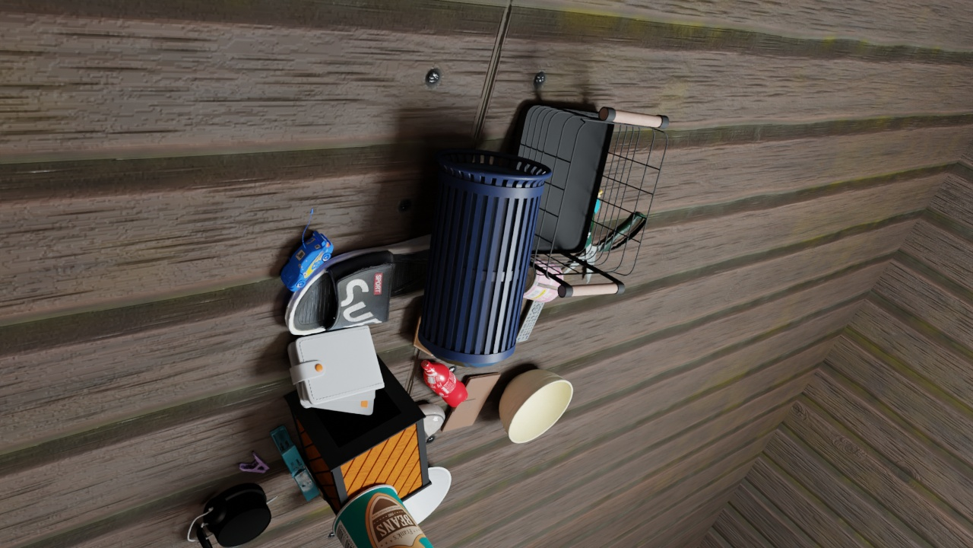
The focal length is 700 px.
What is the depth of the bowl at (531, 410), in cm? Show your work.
Edge pixels: (498, 405), (569, 405)
Real size ~ 13.1 cm
Apparent size = 569 - 498 = 71 px
Distance = focal length * real size / apparent size = 700 * 13.1 / 71 = 129.2 cm
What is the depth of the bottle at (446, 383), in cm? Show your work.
Edge pixels: (422, 360), (461, 403)
Real size ~ 9.3 cm
Apparent size = sqrt((461 - 422)**2 + (403 - 360)**2) = 58 px
Distance = focal length * real size / apparent size = 700 * 9.3 / 58 = 112.2 cm
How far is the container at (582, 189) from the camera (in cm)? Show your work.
Edge pixels: (602, 107), (602, 294)
Real size ~ 24.8 cm
Apparent size = 294 - 107 = 187 px
Distance = focal length * real size / apparent size = 700 * 24.8 / 187 = 92.8 cm
